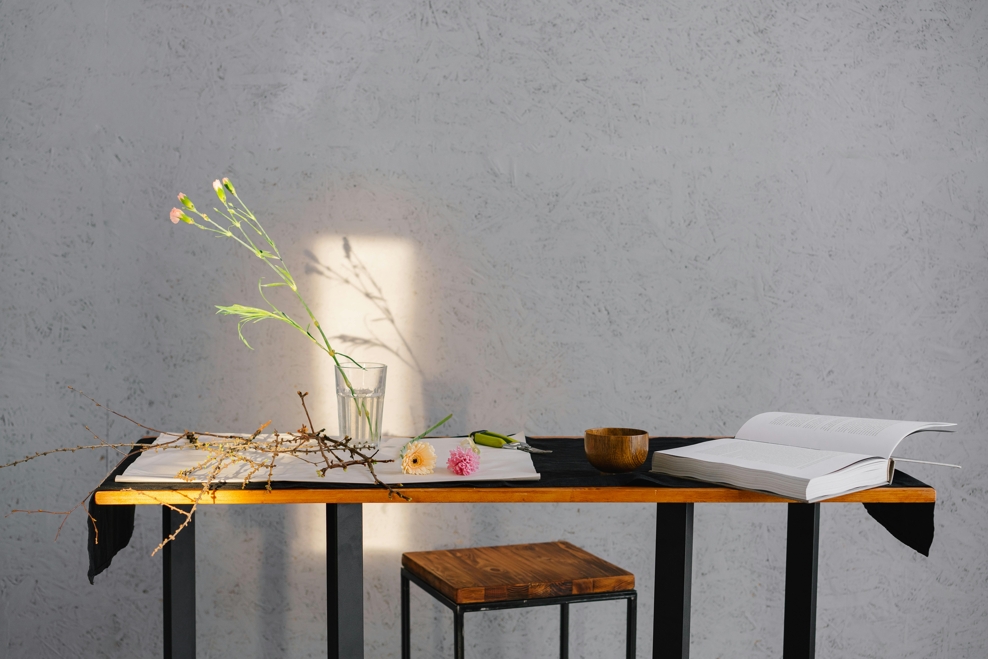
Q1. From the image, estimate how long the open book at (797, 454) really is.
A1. I make the open book at (797, 454) about 1.5 ft.

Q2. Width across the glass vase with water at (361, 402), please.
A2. 0.3 ft

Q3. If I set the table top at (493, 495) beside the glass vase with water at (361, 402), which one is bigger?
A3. The table top is bigger.

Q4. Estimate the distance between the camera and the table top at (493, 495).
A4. It's about 4.5 ft away.

